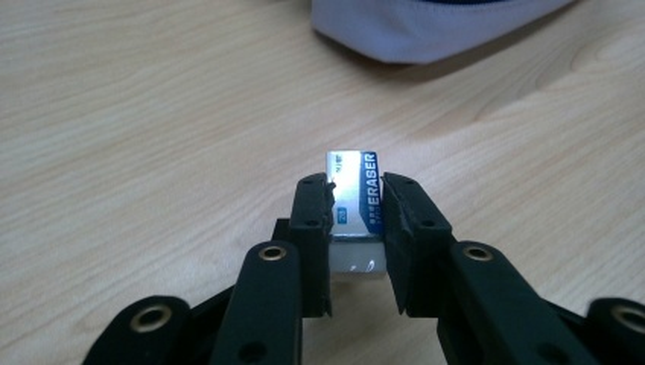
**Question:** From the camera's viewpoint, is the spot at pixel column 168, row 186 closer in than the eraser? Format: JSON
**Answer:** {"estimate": false}

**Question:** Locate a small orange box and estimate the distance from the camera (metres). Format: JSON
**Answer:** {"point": null, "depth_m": null}

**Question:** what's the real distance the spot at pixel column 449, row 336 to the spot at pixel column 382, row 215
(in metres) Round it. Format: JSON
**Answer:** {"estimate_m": 0.04}

